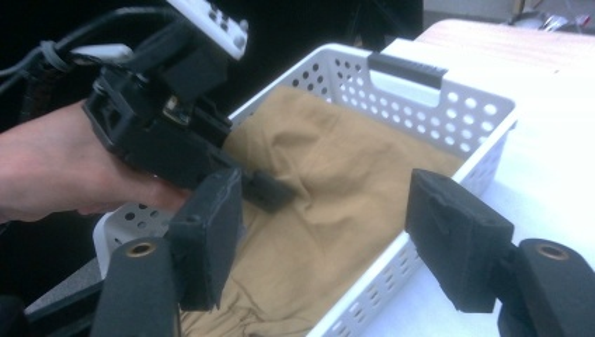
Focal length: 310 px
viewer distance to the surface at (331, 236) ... 24 centimetres.
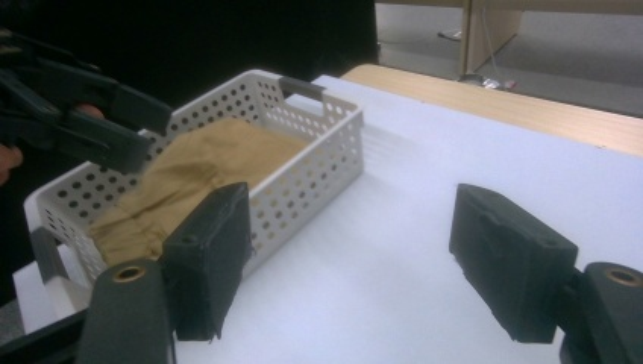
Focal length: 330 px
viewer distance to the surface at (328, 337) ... 25 centimetres.
